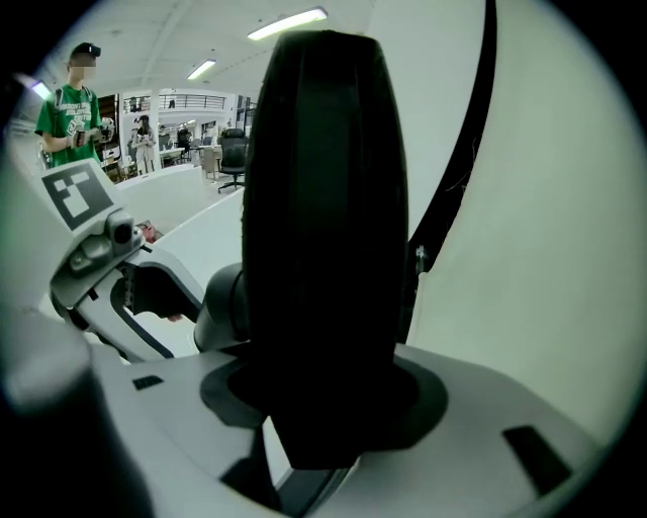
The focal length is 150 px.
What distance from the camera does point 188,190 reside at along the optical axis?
155.2 cm

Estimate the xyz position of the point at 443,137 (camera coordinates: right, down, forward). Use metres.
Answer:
(0.193, -0.198, 0.167)

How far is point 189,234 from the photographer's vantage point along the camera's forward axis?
0.596m

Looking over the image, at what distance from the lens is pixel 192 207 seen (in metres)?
1.674

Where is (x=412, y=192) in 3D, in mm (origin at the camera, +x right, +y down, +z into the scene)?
(160, -120, 237)

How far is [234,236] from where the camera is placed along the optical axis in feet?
2.785

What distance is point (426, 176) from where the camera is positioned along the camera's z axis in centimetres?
21.4

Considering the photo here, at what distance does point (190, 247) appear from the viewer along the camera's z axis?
1.994 feet

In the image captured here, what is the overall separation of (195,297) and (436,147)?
1.247 feet

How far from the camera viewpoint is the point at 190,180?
5.029 ft

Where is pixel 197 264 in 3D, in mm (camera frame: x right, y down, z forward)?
(-659, 25, 663)

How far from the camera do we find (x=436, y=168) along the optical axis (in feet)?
0.654

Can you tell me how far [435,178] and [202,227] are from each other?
93.0 centimetres

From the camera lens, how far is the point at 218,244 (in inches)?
30.13
